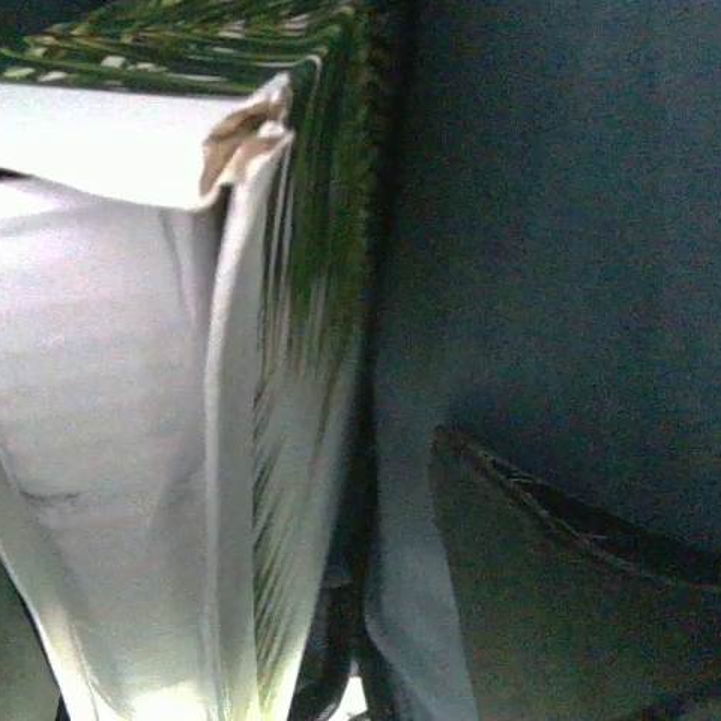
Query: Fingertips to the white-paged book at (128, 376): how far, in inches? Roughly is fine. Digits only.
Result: 3
